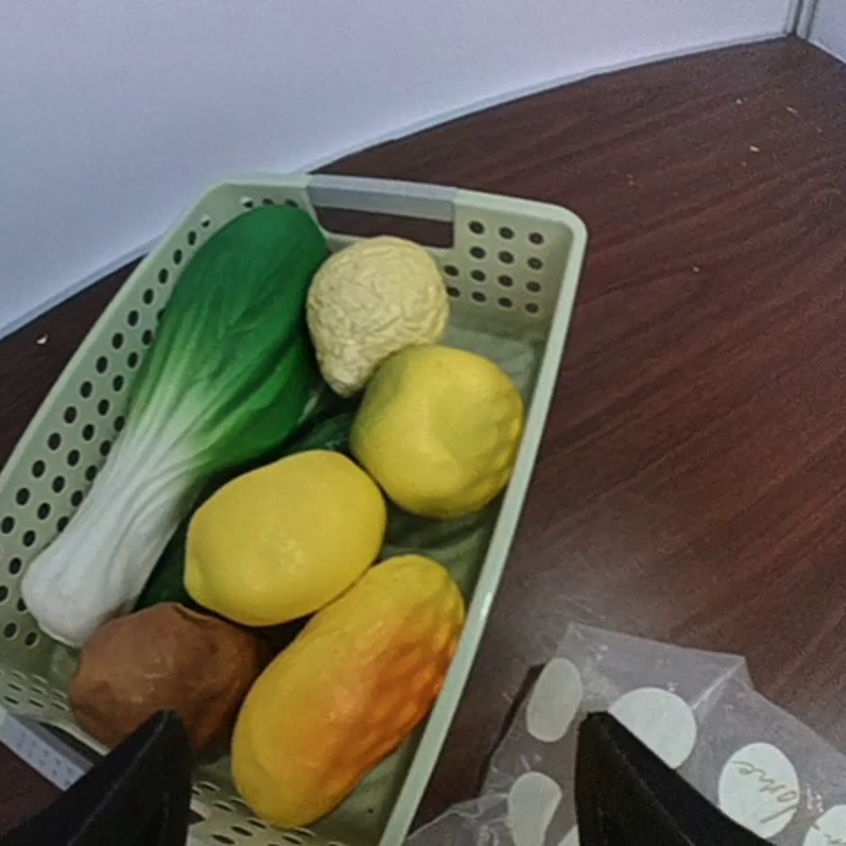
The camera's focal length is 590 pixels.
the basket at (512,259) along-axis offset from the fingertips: 9 in
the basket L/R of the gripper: Right
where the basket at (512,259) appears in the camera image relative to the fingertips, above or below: Above
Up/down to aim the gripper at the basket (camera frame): Up
